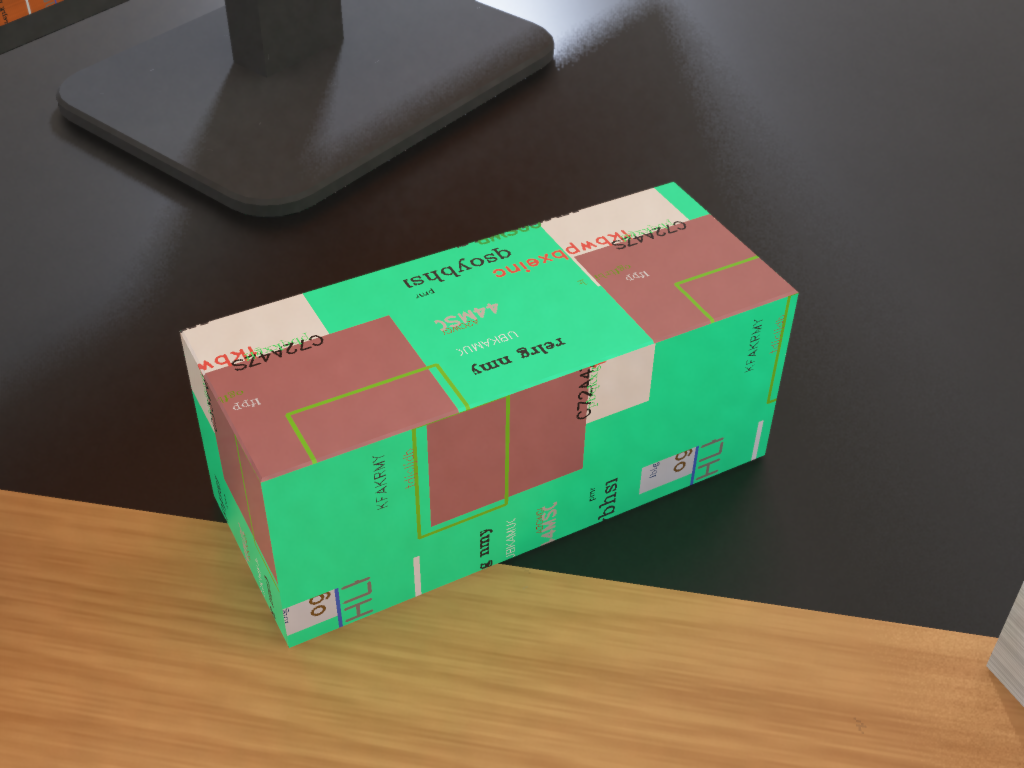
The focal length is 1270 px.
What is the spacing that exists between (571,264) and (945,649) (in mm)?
170

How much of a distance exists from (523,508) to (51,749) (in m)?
0.158

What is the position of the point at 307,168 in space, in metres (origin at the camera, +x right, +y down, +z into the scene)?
(-0.093, -0.098, 0.582)

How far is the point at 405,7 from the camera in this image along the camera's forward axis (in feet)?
2.309

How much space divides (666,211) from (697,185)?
158 mm

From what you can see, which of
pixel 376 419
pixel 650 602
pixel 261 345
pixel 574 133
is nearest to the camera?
pixel 376 419

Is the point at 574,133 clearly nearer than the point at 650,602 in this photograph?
No

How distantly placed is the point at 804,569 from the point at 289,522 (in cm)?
17.4

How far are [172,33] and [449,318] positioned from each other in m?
0.363

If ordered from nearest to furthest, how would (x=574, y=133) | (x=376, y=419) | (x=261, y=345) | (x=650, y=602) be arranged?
(x=376, y=419)
(x=261, y=345)
(x=650, y=602)
(x=574, y=133)

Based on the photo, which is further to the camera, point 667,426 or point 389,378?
point 667,426

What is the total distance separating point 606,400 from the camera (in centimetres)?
39.7

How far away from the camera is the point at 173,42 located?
2.198ft

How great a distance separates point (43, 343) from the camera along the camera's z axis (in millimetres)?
504

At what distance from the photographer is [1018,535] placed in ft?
1.430

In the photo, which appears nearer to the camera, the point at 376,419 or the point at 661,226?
the point at 376,419

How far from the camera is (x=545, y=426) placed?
0.391 m

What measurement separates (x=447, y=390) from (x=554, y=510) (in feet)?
0.227

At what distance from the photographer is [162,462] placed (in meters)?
0.456

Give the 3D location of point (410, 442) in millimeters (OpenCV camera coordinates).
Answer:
(-29, 17, 365)

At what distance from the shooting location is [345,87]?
63.7 centimetres

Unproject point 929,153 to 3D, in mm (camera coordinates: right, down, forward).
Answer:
(203, -112, 618)

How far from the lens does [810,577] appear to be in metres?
0.421
